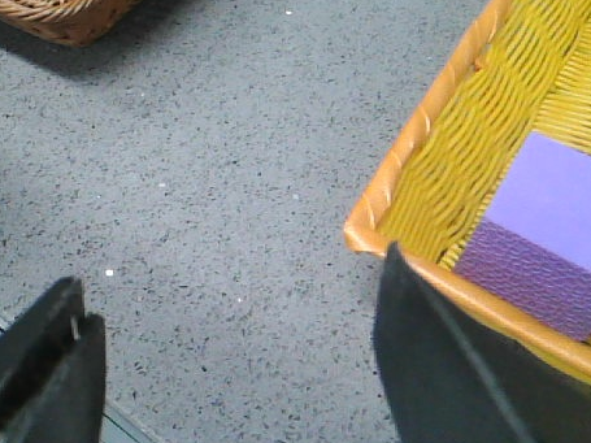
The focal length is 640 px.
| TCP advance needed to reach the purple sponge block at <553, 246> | 13 cm |
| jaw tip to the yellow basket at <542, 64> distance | 35 cm |
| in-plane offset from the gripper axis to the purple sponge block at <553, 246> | right: 13 cm and down: 6 cm |
